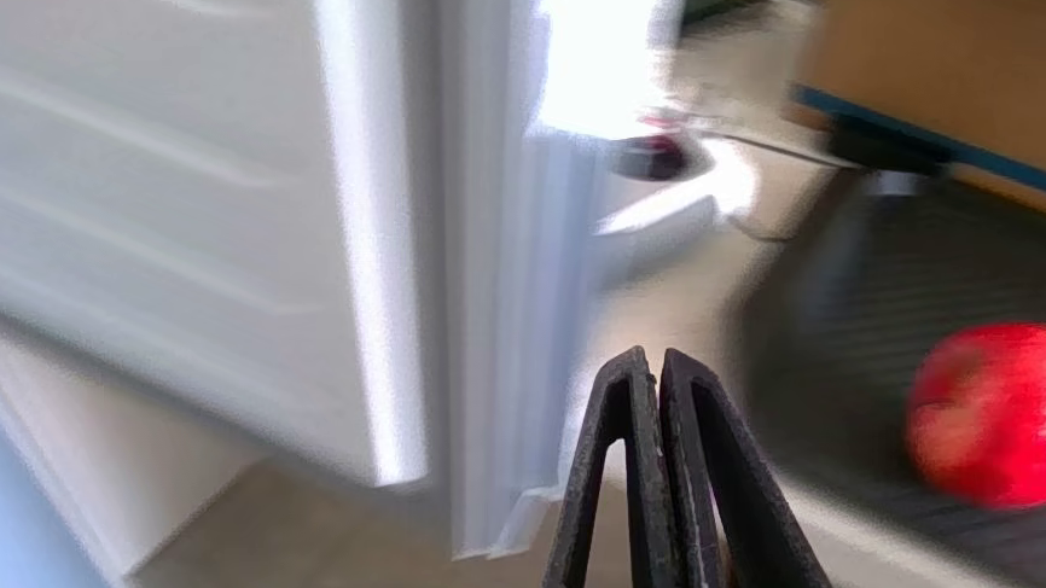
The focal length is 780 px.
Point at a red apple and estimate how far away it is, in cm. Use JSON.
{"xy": [1024, 395], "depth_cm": 31.4}
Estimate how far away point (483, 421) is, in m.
0.31
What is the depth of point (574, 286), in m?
0.31
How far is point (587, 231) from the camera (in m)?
0.30
